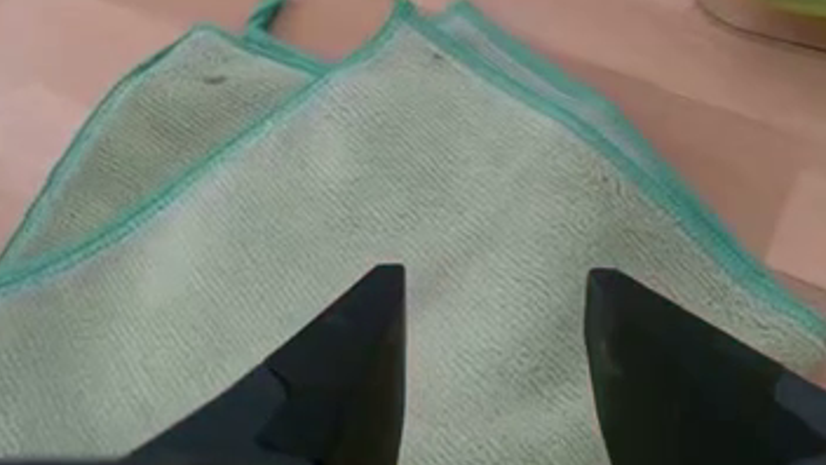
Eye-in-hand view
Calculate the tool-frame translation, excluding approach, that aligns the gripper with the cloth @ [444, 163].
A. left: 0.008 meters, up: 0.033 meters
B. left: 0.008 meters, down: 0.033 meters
B
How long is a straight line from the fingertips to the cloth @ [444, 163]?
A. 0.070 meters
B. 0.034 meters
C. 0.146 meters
C
